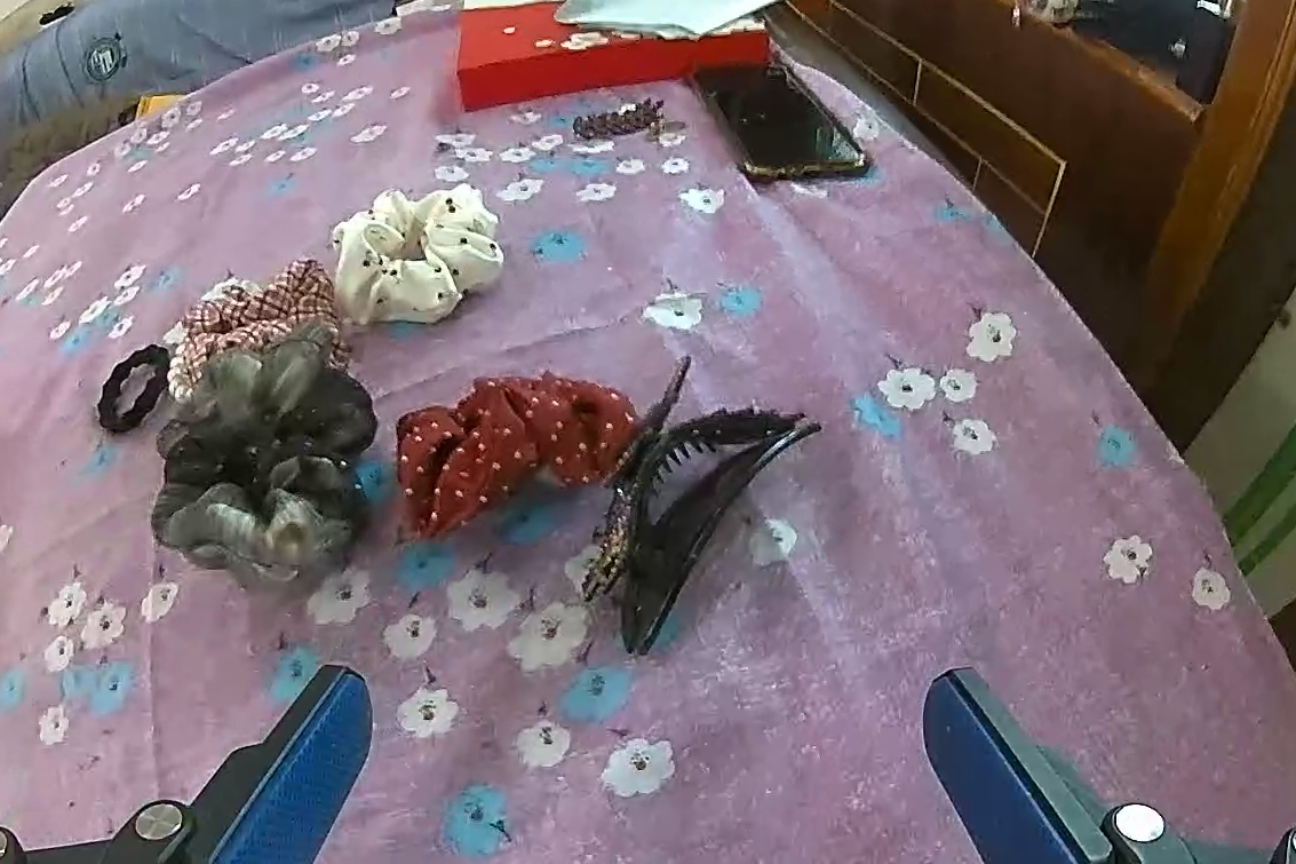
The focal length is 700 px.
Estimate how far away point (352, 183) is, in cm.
41.7
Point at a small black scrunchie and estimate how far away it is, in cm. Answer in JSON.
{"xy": [118, 419], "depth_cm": 30.3}
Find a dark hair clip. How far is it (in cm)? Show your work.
Location: (651, 548)
Edges: (594, 598), (740, 408)
Apparent size = √((740 − 594)² + (598 − 408)²) = 240 px
Actual size ≈ 8.0 cm
Distance = focal length × actual size / apparent size = 700 × 8.0 / 240 = 23.3 cm
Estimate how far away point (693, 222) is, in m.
0.356
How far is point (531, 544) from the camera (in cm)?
25.4
